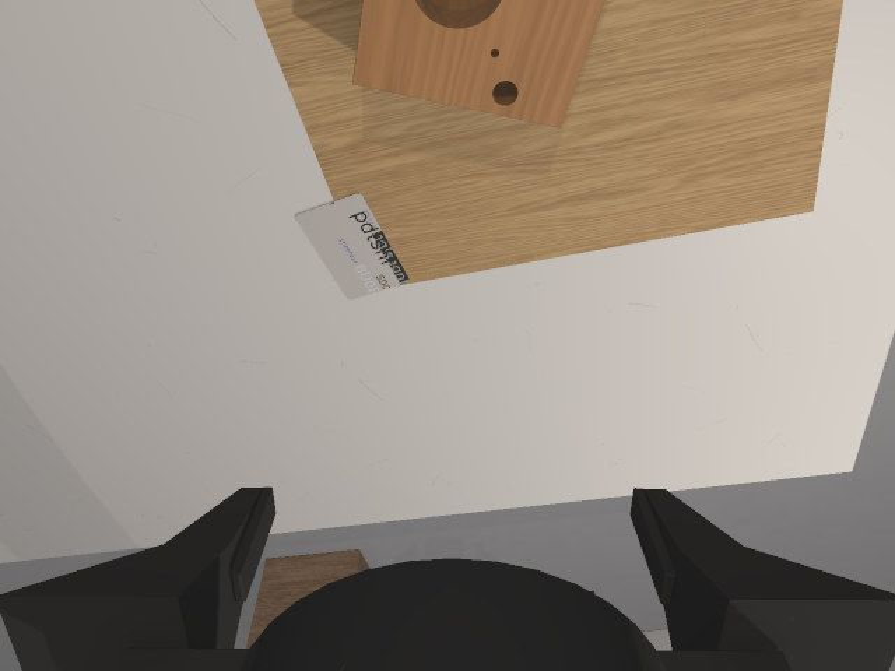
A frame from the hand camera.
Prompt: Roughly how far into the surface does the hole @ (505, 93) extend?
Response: Roughly 29 mm.

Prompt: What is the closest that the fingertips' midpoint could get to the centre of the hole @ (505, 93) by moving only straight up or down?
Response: Roughly 41 mm.

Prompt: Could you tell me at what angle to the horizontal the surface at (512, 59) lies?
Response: Roughly 0°.

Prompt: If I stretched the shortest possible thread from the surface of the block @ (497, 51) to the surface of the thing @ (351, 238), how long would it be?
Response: Roughly 97 mm.

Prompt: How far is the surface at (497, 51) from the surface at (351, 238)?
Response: Roughly 185 mm.

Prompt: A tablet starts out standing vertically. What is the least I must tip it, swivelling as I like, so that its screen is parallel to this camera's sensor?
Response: Roughly 47°.

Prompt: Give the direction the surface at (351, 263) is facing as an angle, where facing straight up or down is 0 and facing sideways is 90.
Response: Roughly 0°.

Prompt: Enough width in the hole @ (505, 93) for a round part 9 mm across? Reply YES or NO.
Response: YES.

